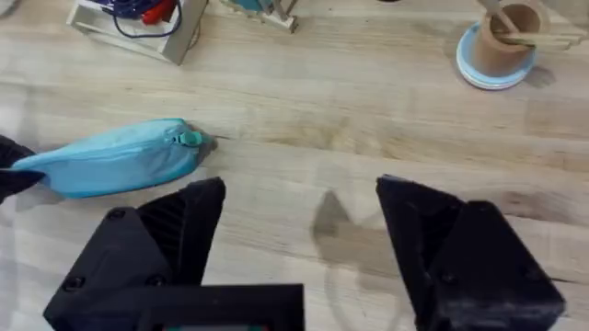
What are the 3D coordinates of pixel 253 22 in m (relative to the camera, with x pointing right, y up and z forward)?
(-0.064, 0.196, 0.478)

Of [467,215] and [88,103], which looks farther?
[88,103]

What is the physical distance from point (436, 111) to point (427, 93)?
2.5 centimetres

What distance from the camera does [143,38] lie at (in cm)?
47.1

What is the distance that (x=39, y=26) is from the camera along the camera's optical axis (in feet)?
1.89

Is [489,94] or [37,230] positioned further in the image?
[37,230]

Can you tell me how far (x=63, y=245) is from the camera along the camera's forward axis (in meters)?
0.49

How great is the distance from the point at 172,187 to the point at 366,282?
28.3 centimetres

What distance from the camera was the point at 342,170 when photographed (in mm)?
412

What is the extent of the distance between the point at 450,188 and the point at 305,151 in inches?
6.90

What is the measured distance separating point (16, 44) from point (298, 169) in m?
0.56

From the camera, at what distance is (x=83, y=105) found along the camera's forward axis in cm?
52.4

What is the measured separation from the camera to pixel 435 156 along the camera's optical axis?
15.33 inches

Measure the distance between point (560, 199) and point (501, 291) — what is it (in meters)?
0.33

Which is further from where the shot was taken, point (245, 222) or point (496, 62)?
point (245, 222)

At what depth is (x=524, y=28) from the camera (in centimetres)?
33.2

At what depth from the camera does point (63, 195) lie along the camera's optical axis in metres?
0.47

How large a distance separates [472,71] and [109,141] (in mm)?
423

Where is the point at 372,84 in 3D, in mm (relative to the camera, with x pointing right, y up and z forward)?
(92, 96, 422)

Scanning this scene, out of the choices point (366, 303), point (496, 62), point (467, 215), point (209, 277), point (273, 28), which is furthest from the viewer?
point (273, 28)

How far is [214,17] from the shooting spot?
1.621 feet

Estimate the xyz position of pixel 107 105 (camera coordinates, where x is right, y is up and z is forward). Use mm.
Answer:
(-292, 85, 513)

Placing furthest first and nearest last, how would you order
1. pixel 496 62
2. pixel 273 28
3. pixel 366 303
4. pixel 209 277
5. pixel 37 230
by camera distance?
pixel 37 230
pixel 273 28
pixel 209 277
pixel 366 303
pixel 496 62
